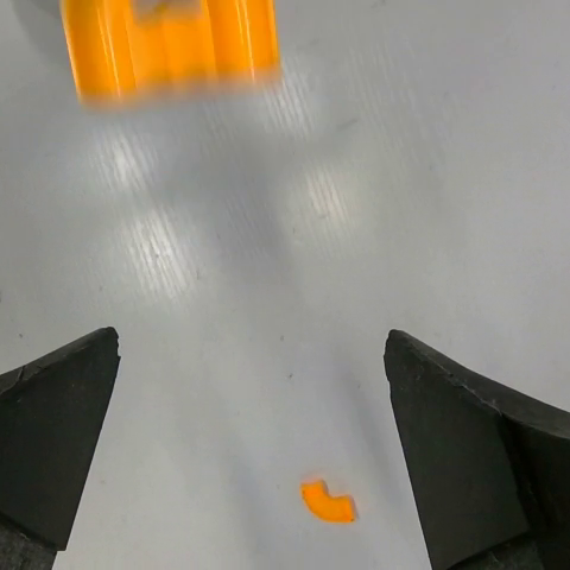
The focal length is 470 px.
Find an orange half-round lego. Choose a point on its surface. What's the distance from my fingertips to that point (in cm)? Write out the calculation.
Where the fingertips would meet: pixel (249, 340), depth ~ 14.9 cm
Orange half-round lego: pixel (331, 510), depth ~ 33.5 cm
Forward = object depth - fingertip depth = 33.5 - 14.9 = 18.6 cm
Right of the fingertips ~ 5.3 cm
Down from the fingertips ~ 14.6 cm
Total distance = sqrt(forward**2 + right**2 + down**2) = sqrt(18.6**2 + 5.3**2 + 14.6**2) = 24.2 cm
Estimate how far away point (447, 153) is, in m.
0.323
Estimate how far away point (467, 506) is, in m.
0.088
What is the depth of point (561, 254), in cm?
31.7
